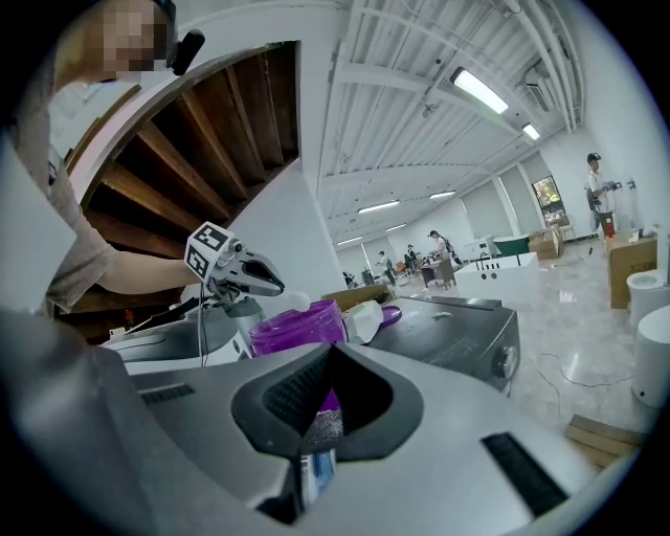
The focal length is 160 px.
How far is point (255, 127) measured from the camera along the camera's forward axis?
977 mm

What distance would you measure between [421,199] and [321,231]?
370.1cm

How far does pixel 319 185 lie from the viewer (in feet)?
7.255

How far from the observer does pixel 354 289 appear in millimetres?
1203

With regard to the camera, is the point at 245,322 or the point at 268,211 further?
the point at 268,211

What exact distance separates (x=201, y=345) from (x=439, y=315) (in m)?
0.673

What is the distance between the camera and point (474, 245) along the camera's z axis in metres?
3.636

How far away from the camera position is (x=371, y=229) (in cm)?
422.8

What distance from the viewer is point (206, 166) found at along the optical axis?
865 millimetres

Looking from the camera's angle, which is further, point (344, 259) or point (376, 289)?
point (344, 259)

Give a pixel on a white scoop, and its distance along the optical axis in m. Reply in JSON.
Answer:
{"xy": [299, 299], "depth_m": 0.297}

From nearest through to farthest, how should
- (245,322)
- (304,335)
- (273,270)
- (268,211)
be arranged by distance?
(304,335)
(273,270)
(245,322)
(268,211)

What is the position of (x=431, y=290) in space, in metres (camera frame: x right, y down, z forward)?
(2.511, 0.645, 3.734)

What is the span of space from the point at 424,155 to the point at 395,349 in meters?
3.402

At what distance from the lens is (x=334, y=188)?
261.5 centimetres

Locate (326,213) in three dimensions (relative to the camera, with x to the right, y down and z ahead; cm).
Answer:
(-22.7, -125.7, 364.1)

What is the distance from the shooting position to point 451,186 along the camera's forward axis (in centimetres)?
372.2

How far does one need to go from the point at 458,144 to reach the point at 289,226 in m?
3.402
